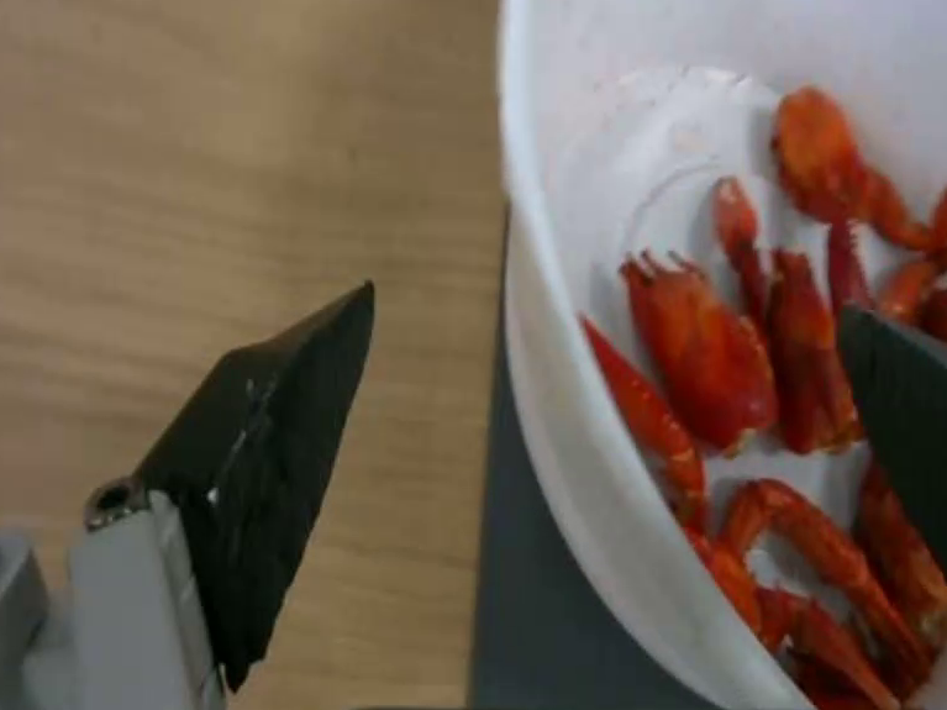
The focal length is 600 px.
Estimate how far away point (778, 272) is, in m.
0.204
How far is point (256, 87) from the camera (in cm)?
21.2
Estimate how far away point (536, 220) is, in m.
0.113
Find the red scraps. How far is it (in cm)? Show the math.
Location: (706, 358)
Endpoints: (654, 366), (752, 321)
Size in the image = √((752 - 654)² + (366 - 321)²) = 108 px
True size ≈ 3.3 cm
Distance from the camera = focal length × true size / size in the image = 600 × 3.3 / 108 = 18.3 cm
